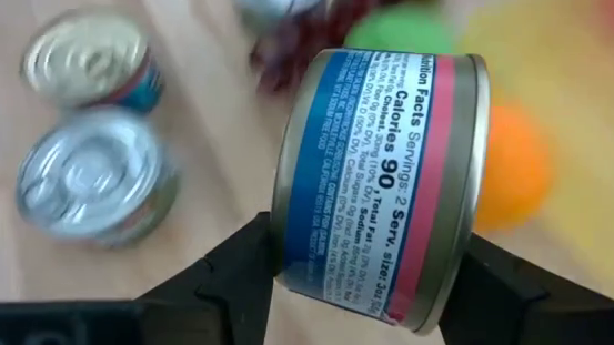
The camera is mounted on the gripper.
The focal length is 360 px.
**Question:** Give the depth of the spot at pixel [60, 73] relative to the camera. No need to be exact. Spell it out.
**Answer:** two hundred thirty-eight millimetres

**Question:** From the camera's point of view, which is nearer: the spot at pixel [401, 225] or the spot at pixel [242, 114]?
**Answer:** the spot at pixel [401, 225]

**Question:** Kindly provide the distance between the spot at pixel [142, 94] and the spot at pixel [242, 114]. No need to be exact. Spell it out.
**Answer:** seventy-two millimetres

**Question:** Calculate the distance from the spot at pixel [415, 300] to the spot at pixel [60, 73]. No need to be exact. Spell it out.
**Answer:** two hundred sixty-three millimetres

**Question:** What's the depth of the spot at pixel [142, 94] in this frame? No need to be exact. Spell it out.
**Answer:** two hundred fifty-six millimetres

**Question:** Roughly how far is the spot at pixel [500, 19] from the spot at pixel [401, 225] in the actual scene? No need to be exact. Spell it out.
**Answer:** three hundred thirty-two millimetres

